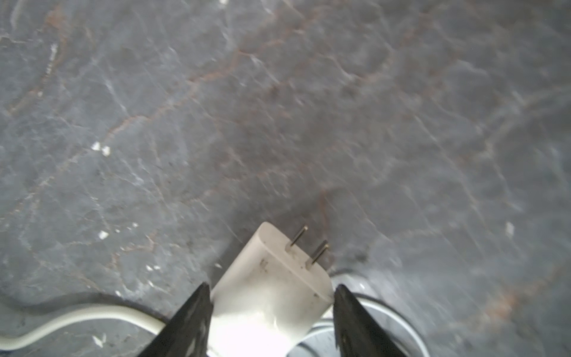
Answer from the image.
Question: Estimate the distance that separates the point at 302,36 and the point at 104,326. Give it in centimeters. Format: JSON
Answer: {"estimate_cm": 21.6}

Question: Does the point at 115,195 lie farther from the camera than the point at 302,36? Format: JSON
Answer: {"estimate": true}

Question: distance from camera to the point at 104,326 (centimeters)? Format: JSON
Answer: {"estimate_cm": 14.1}

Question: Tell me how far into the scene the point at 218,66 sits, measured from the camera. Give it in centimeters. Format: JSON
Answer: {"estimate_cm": 10.8}

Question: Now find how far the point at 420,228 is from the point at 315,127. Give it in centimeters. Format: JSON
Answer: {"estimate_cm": 7.1}

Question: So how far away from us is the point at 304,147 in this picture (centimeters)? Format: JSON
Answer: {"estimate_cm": 10.5}

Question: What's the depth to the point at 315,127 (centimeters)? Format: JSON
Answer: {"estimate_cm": 10.3}

